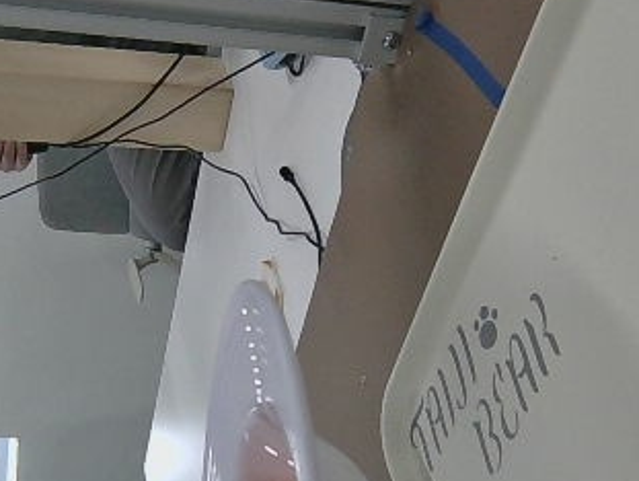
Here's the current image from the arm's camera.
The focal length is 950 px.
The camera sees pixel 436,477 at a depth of 46.6 centimetres.
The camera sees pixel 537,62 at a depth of 39.0 centimetres.
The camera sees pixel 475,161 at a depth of 44.8 centimetres.
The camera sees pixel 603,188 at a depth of 35.9 centimetres.
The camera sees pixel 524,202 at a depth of 40.4 centimetres.
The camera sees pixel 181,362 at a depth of 141.7 centimetres.
